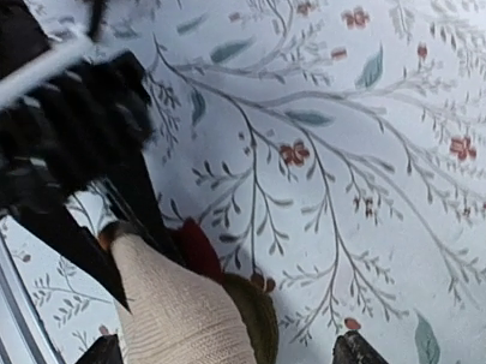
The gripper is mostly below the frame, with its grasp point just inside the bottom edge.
(1) Should the end effector go left or right so it's aligned with the roll at (185, 338)?
Solution: Looks like left.
